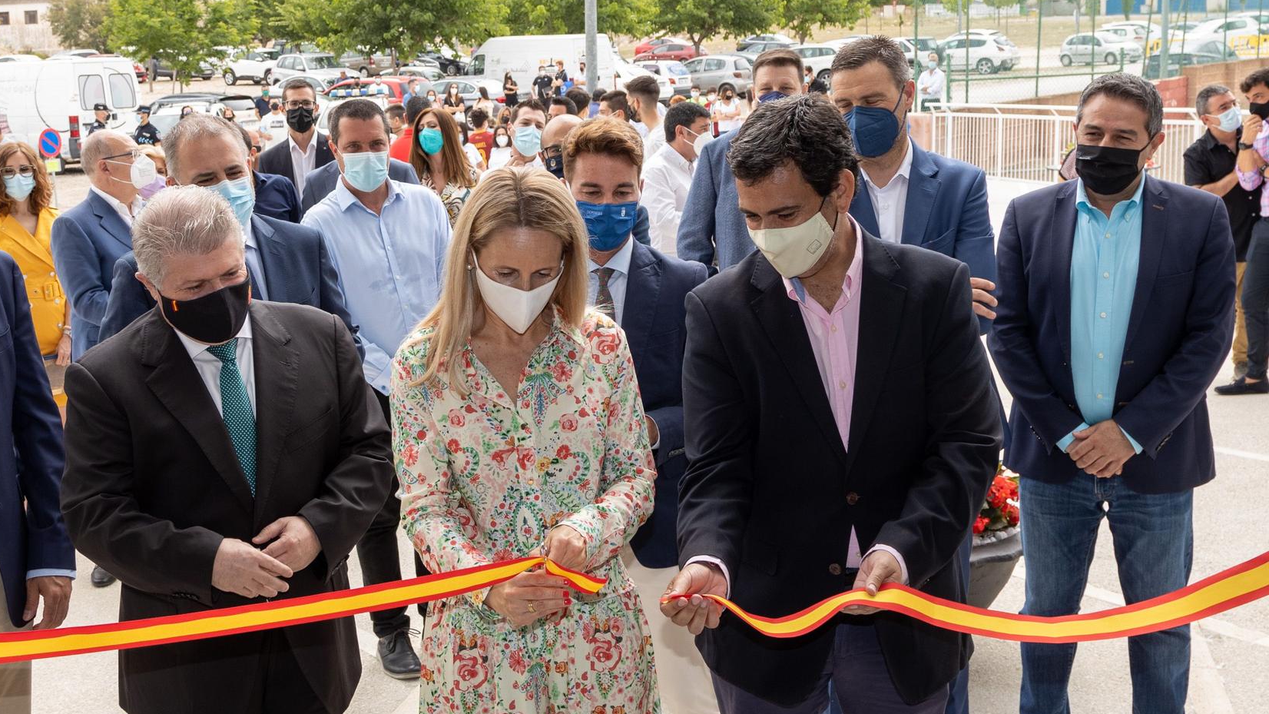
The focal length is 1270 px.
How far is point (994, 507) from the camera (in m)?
4.855
